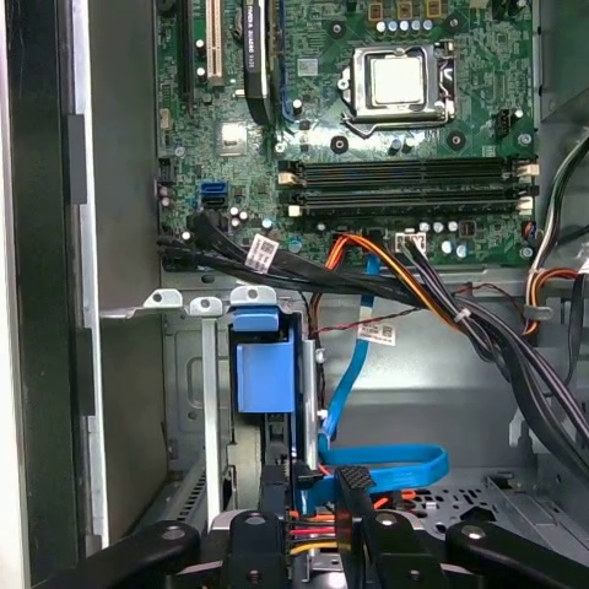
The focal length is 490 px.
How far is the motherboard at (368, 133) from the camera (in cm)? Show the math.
Actual size ≈ 24.7 cm
Edges: (157, 133), (535, 133)
Size in pixels = 535 − 157 = 378 px
Distance = focal length × actual size ÷ size in pixels = 490 × 24.7 ÷ 378 = 32.0 cm
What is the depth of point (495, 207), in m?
0.305
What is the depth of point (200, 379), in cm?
34.0
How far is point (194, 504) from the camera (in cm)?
28.2
